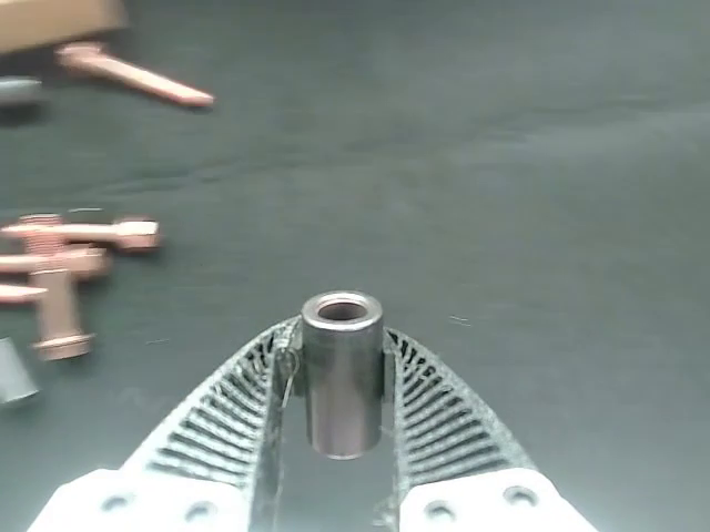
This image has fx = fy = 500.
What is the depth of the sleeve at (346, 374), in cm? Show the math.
True size ≈ 1.9 cm
Opposite edges: (304, 376), (383, 374)
Size in pixels = √((383 - 304)² + (376 - 374)²) = 79 px
Distance from the camera = focal length · true size / size in pixels = 500 · 1.9 / 79 = 12.0 cm
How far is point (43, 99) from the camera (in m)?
0.309
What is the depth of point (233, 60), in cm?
31.8
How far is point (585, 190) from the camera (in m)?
0.302
